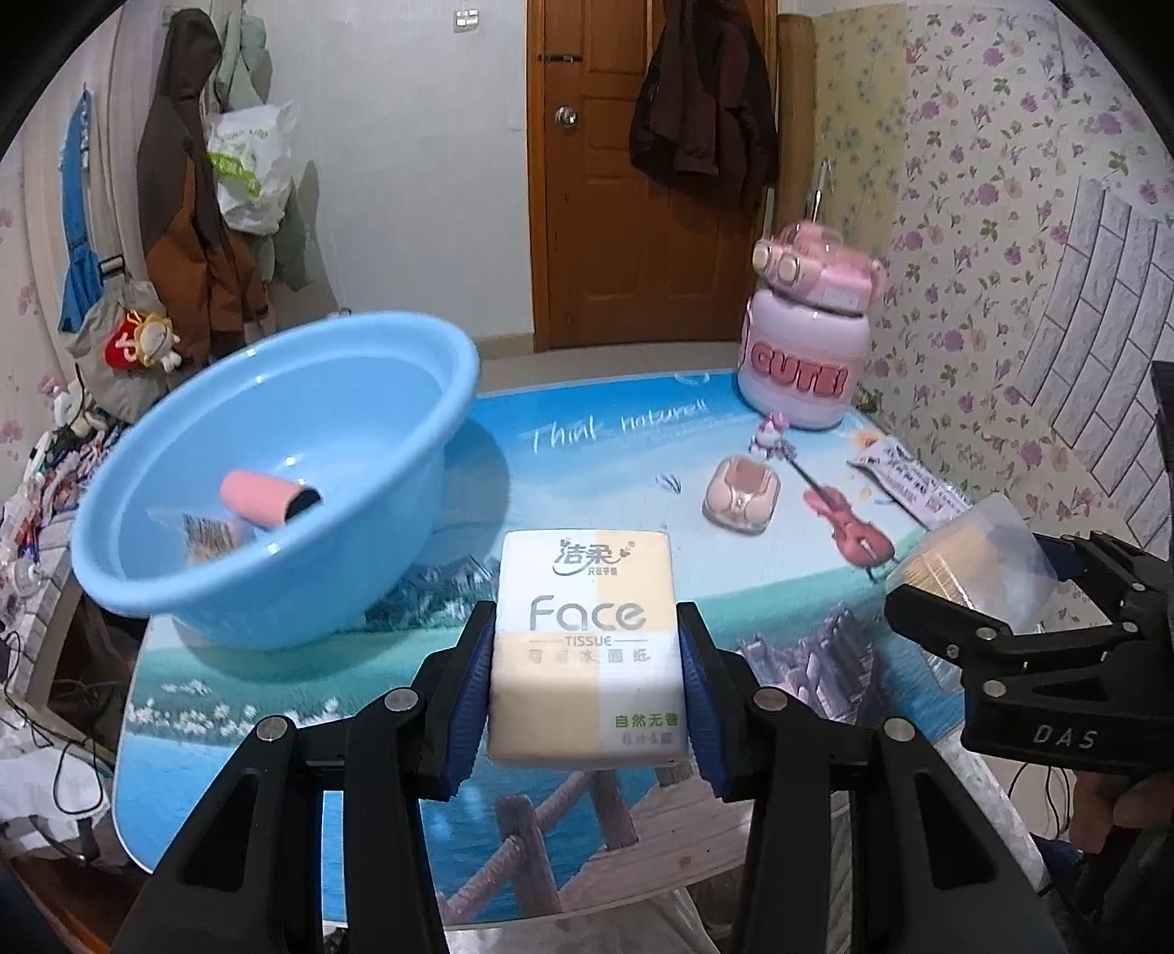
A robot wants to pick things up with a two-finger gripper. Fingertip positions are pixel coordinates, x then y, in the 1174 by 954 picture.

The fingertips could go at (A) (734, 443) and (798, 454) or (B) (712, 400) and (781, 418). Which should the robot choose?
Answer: A

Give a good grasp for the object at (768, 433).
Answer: [[741, 436], [793, 456]]

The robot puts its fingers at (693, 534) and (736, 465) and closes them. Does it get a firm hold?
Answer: Yes

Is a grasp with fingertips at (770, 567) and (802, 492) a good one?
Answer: No

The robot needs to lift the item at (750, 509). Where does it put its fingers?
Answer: [[692, 488], [787, 522]]

